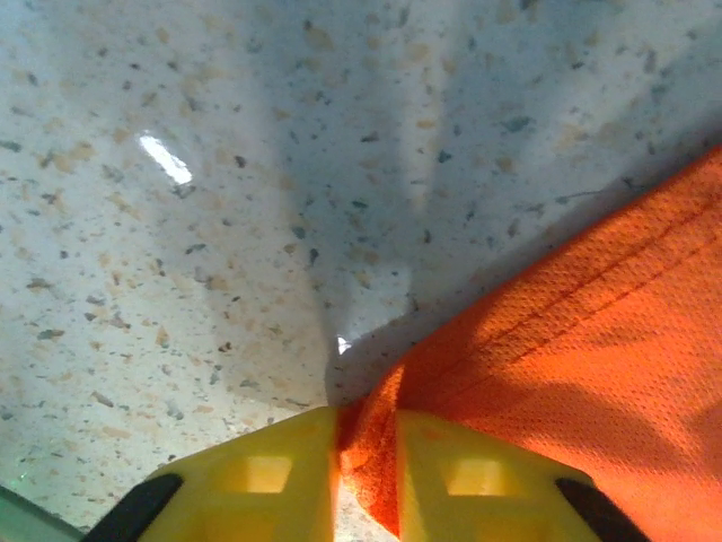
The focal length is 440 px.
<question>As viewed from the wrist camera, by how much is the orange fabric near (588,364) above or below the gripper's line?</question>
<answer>1.7 cm up.</answer>
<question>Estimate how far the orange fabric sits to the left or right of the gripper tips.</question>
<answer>4.4 cm right.</answer>
